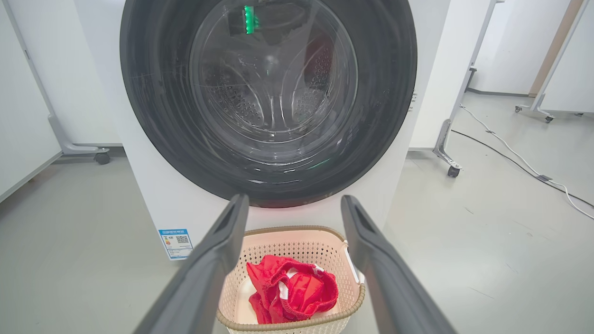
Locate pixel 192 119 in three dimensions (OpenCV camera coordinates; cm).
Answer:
(-18.4, -8.4, 41.3)

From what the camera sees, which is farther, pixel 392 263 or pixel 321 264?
pixel 321 264

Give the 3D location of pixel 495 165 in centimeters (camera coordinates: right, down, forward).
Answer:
(100.1, -0.5, 116.2)

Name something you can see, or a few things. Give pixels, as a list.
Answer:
- cable [523, 160]

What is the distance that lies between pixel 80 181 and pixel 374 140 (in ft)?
3.615

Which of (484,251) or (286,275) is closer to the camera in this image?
(286,275)

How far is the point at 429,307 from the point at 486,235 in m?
0.920

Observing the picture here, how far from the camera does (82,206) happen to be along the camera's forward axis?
2.554 feet

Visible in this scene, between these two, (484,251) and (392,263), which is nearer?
(392,263)

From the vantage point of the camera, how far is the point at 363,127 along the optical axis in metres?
0.429

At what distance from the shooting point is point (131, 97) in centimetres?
36.4

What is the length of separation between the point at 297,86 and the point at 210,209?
32.1 centimetres

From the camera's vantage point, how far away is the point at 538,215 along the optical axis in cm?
84.0

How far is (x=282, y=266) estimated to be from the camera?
41.6 centimetres

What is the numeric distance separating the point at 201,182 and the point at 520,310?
2.536ft

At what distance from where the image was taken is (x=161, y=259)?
618 millimetres

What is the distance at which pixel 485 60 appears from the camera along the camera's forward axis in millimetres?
2547

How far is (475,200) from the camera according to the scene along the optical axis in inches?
35.72
